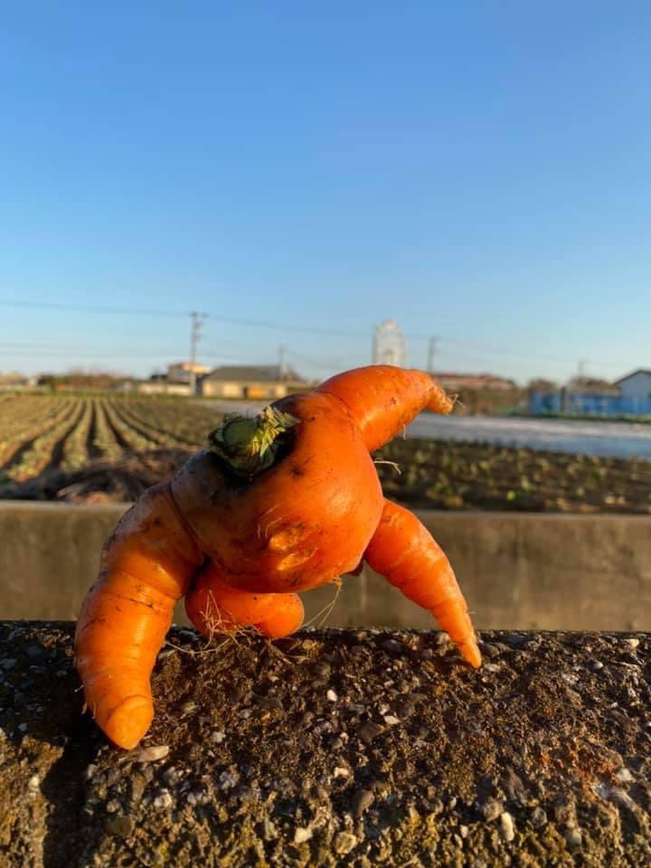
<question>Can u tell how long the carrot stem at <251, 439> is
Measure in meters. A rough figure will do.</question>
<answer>0.03 m.</answer>
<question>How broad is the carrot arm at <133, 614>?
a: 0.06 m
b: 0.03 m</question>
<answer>b</answer>
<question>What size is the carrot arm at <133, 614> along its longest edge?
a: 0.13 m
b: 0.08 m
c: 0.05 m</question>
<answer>b</answer>
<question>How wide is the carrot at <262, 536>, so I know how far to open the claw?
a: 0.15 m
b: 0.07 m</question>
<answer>a</answer>
